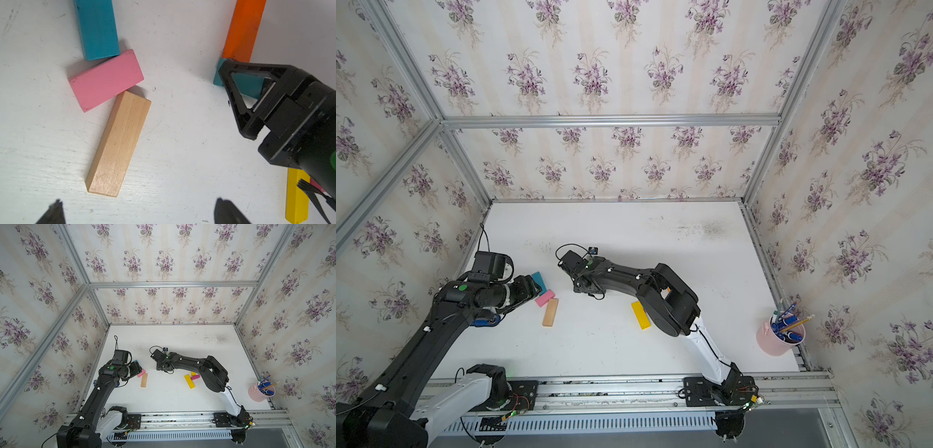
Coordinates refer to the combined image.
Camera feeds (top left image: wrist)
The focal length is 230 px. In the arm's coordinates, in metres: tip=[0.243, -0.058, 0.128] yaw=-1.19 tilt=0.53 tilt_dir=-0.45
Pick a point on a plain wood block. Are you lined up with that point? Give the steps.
Plain wood block: pixel (117, 144)
Spot straight below the gripper: (91, 127)
Gap right in the image: about 0.019 m
Gap up in the image: about -0.013 m
Image right, in the arm's axes = (cos(yaw), sin(yaw)) = (cos(-1.19), sin(-1.19)) = (0.372, -0.928)
Image up, in the arm's axes = (-sin(yaw), cos(yaw)) = (0.928, 0.372)
Move = gap right * image right + gap up * image up = 0.019 * (0.372, -0.928) + (-0.013) * (0.928, 0.372) = (-0.005, -0.022) m
Goal = tip + move = (0.243, -0.058) + (-0.005, -0.022) = (0.238, -0.080) m
Length of the move = sqrt((-0.005)^2 + (-0.022)^2) = 0.023 m
Lined up (within 0.02 m)? 0.023 >= 0.02, so no
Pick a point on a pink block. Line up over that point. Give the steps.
Pink block: pixel (105, 80)
Spot straight below the gripper: (91, 127)
Gap right in the image: about 0.010 m
Gap up in the image: about 0.040 m
Image right, in the arm's axes = (cos(yaw), sin(yaw)) = (cos(-1.19), sin(-1.19)) = (0.372, -0.928)
Image up, in the arm's axes = (-sin(yaw), cos(yaw)) = (0.928, 0.372)
Move = gap right * image right + gap up * image up = 0.010 * (0.372, -0.928) + 0.040 * (0.928, 0.372) = (0.041, 0.006) m
Goal = tip + move = (0.243, -0.058) + (0.041, 0.006) = (0.284, -0.052) m
Length of the move = sqrt(0.041^2 + 0.006^2) = 0.041 m
Lined up before the move (within 0.02 m)? 0.041 >= 0.02, so no
